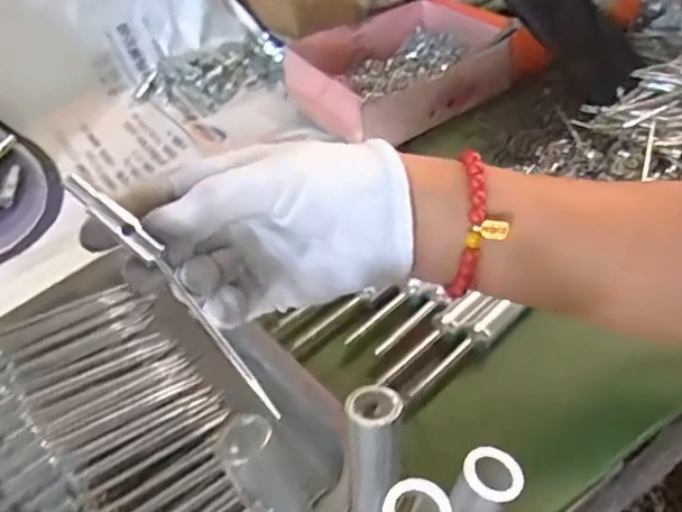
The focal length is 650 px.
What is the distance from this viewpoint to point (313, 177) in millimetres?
282

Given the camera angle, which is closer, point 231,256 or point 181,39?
point 231,256

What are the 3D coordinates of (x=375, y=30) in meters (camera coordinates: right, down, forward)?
(0.034, -0.221, 0.627)

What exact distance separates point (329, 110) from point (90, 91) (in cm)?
28.3

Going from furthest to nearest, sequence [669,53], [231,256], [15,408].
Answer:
[669,53], [15,408], [231,256]

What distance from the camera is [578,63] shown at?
565mm

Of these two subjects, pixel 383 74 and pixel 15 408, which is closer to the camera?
pixel 15 408

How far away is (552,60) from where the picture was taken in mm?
565

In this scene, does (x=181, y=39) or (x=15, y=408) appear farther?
(x=181, y=39)

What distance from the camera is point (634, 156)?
19.33 inches

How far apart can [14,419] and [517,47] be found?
47.2 centimetres

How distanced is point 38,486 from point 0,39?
1.482 feet

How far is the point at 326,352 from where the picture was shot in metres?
0.412

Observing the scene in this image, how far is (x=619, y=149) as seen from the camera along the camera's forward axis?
49.6 centimetres

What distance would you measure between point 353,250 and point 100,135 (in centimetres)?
43.3

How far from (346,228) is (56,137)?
45.8 centimetres

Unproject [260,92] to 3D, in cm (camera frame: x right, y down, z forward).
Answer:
(-7.9, -16.3, 64.7)

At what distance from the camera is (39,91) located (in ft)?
2.161

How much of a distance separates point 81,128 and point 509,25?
1.379 feet

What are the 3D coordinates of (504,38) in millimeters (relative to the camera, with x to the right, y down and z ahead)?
(143, -190, 551)

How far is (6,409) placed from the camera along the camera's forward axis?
1.183ft

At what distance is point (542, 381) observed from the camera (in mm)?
401

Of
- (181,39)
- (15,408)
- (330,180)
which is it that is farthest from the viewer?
(181,39)
